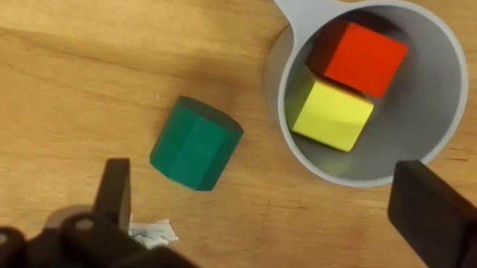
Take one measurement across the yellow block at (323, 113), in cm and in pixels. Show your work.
Physical size ≈ 2.9 cm
Edge pixels: (311, 138), (337, 86)
Size in pixels = sqrt((337 - 311)^2 + (138 - 86)^2) = 58 px
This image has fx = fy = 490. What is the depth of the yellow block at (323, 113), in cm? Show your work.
Distance from the camera = focal length * physical size / size in pixels = 490 * 2.9 / 58 = 24.5 cm
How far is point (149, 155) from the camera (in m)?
0.283
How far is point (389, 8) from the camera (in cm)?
21.9
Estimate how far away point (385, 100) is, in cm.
27.1
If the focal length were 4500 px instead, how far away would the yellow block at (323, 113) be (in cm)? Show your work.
Distance from the camera = focal length * physical size / size in pixels = 4500 * 2.9 / 58 = 225.0 cm
